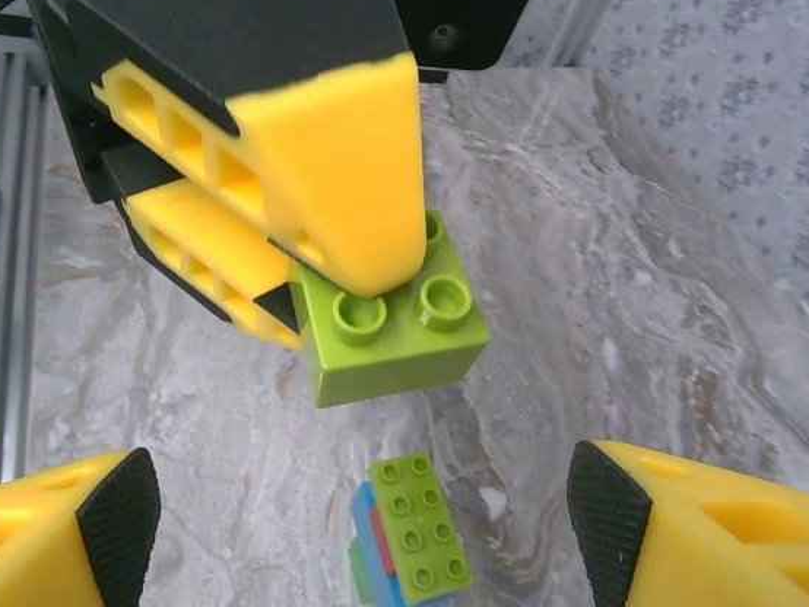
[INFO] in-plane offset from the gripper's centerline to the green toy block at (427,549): right 3.2 centimeters / down 16.2 centimeters
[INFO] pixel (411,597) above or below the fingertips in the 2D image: below
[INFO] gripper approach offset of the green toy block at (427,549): 11.0 centimeters
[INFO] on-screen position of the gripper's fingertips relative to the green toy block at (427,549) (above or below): above
